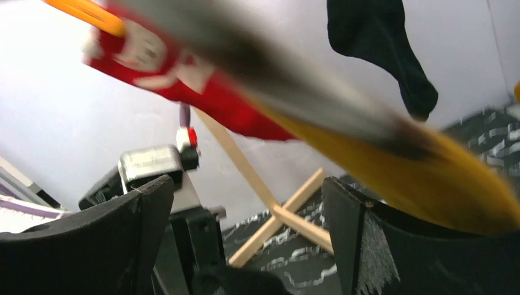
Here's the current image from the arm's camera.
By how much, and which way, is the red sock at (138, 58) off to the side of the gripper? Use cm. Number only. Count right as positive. -9.1
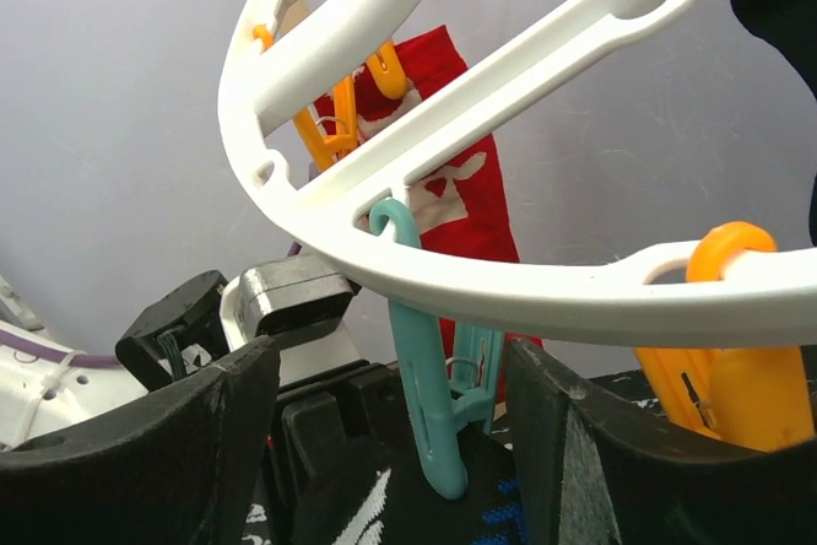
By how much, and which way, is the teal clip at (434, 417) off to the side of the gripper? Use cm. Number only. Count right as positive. +1.3
